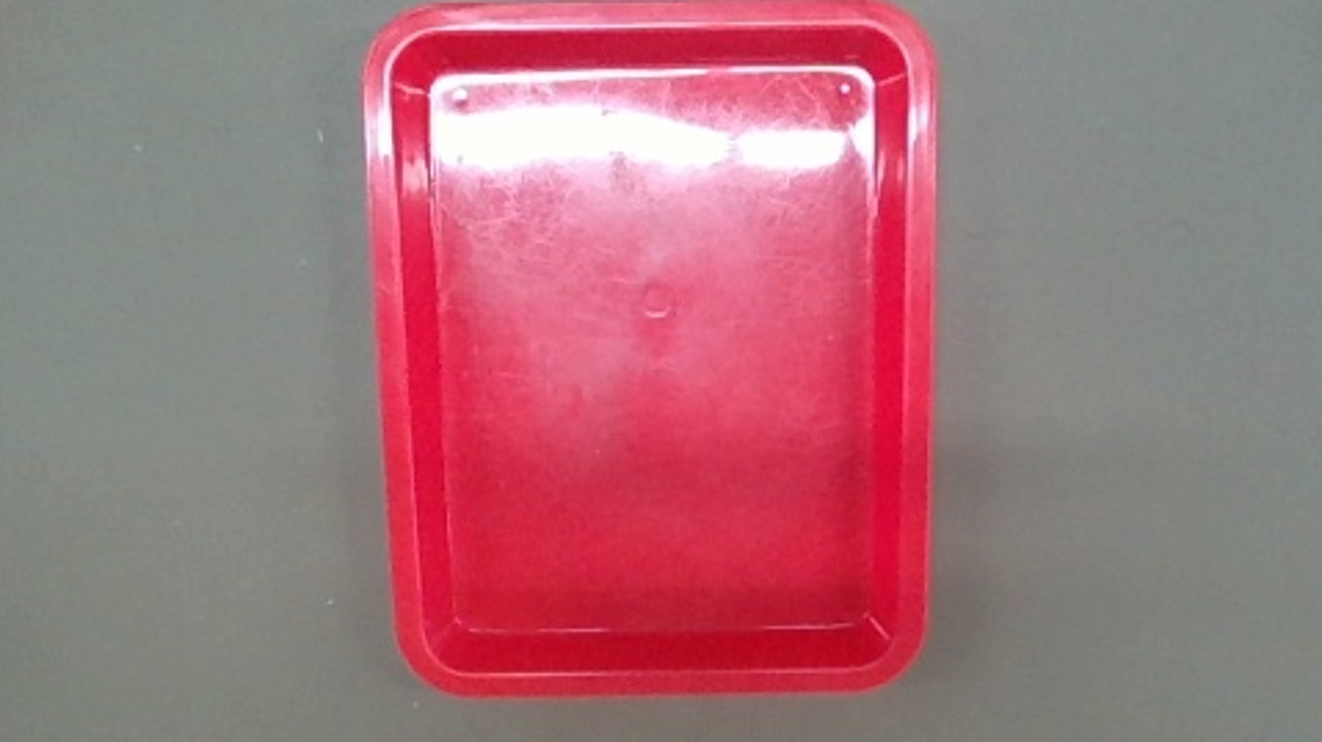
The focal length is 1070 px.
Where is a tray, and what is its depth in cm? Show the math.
Pixel: (655, 208)
Opposite edges: (649, 4), (649, 690)
Apparent size = 690 - 4 = 686 px
Real size: about 33.3 cm
Distance = focal length * real size / apparent size = 1070 * 33.3 / 686 = 51.9 cm
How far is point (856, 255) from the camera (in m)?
0.535
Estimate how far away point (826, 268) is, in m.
0.536
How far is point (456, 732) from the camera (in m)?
0.574
